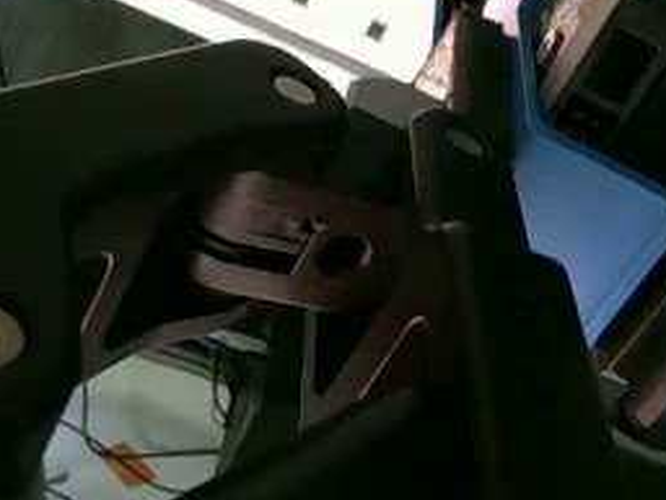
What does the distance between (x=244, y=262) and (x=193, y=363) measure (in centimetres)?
141.6

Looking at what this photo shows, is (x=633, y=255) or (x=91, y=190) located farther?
(x=633, y=255)

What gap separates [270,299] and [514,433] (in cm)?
4.0

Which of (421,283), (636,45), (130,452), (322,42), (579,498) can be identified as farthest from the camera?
(130,452)

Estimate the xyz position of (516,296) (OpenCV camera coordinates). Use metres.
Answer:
(0.017, 0.004, 0.092)

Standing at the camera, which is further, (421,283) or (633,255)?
(633,255)

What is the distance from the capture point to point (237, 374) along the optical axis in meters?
1.448

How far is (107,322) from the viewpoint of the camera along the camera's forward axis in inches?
3.96

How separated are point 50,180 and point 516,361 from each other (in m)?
0.041

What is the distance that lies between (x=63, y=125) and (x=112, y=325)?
0.020 m

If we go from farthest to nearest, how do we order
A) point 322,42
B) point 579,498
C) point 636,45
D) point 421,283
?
point 322,42
point 636,45
point 421,283
point 579,498

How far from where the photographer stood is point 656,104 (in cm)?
12.5

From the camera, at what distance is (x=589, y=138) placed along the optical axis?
130mm

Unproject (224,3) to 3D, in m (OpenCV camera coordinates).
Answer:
(-0.052, -0.120, 0.510)

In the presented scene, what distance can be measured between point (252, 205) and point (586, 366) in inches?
1.51

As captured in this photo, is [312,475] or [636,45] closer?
[312,475]

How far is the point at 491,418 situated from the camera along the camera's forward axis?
78 mm

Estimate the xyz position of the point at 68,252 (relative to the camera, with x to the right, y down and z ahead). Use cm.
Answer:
(-2.0, 0.0, 8.2)

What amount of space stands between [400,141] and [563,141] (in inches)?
0.89

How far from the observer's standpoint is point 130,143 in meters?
0.095

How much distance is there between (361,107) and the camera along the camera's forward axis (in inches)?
4.73

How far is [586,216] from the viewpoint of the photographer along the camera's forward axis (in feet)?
0.424

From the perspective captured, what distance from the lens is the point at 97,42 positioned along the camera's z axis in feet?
4.666
